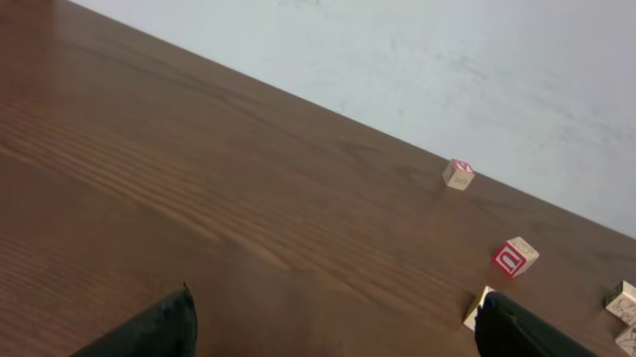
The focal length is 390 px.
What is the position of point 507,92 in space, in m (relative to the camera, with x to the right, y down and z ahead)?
(0.274, -0.124, 0.539)

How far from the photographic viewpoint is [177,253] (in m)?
0.298

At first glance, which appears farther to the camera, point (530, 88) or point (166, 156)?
point (530, 88)

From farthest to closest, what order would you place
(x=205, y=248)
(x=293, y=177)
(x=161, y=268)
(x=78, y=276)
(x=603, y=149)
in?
(x=603, y=149) > (x=293, y=177) > (x=205, y=248) > (x=161, y=268) > (x=78, y=276)

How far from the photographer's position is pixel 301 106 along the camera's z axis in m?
0.587

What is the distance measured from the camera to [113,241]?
0.288 metres

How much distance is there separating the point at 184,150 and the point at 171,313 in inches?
13.48

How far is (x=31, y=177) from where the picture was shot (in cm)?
31.2

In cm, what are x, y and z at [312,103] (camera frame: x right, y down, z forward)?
(-0.9, -11.9, 60.8)

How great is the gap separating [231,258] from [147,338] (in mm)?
240

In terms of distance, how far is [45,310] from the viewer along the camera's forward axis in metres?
0.234

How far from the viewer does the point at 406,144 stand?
1.965 ft

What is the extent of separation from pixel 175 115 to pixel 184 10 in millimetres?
232

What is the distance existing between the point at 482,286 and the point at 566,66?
1.120 ft

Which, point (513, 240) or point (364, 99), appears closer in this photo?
point (513, 240)

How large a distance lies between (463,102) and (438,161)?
0.315ft

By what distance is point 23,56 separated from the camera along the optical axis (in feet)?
1.480

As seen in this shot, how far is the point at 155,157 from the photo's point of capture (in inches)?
15.00

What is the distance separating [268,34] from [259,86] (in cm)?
7.8

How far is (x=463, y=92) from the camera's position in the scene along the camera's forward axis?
0.553m

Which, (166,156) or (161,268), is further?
(166,156)

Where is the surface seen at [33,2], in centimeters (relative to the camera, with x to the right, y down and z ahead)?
(-41.2, -25.6, 57.4)

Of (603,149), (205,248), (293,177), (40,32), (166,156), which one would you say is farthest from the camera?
(603,149)
